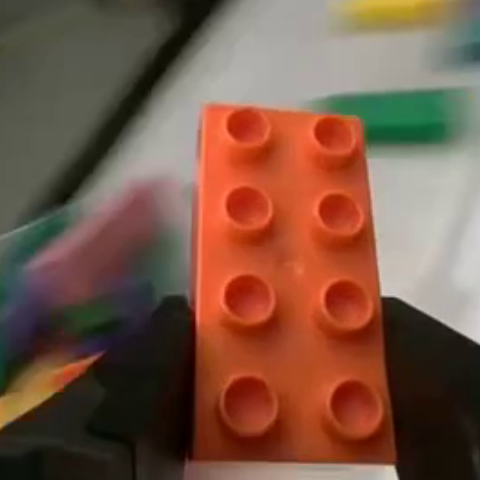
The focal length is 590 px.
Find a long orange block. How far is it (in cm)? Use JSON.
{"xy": [292, 406], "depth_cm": 8.8}
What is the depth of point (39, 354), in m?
0.31
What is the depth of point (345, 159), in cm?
10.4
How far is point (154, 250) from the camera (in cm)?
30.3
